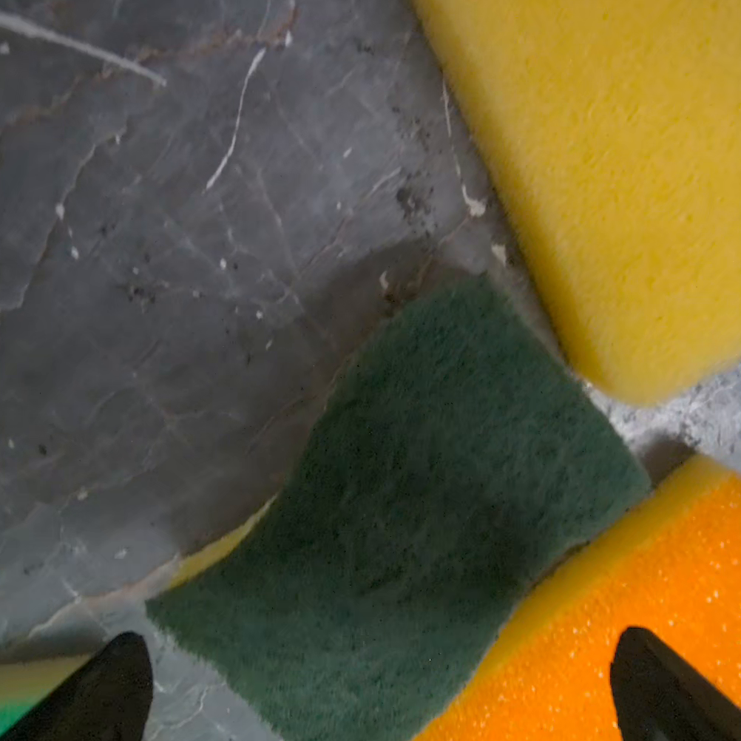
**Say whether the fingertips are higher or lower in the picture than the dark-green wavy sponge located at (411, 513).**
lower

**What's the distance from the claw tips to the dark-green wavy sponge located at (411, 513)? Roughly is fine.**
3 cm

